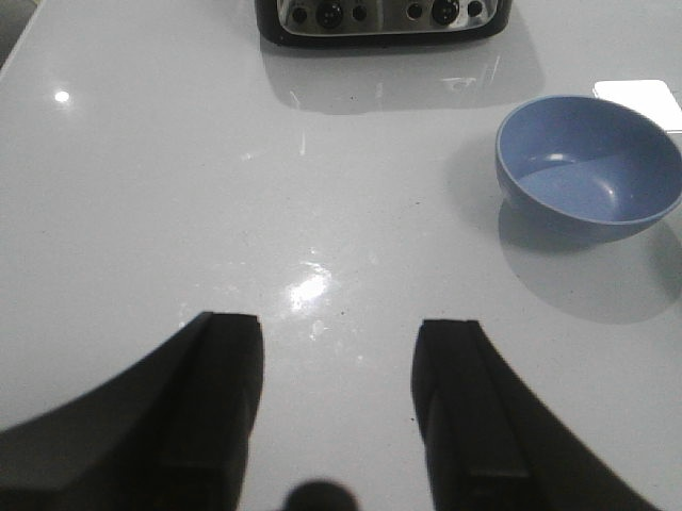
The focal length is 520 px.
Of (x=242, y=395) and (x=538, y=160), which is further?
(x=538, y=160)

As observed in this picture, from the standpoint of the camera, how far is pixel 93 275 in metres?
0.398

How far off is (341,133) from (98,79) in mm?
266

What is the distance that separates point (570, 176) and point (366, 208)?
175 mm

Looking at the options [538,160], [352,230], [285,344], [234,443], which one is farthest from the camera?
[538,160]

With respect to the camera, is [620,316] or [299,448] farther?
[620,316]

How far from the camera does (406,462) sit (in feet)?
1.029

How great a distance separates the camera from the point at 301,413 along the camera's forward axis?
0.332 m

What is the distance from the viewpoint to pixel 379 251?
0.406 m

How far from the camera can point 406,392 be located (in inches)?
13.34

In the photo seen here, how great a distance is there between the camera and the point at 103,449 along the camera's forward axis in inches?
2.63

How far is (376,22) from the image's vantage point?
1.735ft

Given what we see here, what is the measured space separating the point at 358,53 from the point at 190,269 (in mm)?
306

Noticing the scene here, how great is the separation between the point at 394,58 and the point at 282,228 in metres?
0.250

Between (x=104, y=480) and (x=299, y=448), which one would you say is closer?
(x=104, y=480)

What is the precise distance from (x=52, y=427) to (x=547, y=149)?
0.446 m

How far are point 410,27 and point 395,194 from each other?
0.198 m

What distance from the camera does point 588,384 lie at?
0.340 meters

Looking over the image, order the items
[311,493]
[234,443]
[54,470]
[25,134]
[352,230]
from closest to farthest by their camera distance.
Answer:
[54,470] → [234,443] → [311,493] → [352,230] → [25,134]

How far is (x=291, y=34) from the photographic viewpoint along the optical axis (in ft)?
1.766

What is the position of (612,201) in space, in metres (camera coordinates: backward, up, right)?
(-0.426, 0.024, 0.219)

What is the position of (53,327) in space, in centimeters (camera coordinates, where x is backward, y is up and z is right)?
(-37.2, -6.8, -20.4)

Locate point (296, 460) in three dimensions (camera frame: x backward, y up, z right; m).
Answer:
(-0.315, -0.137, -0.027)
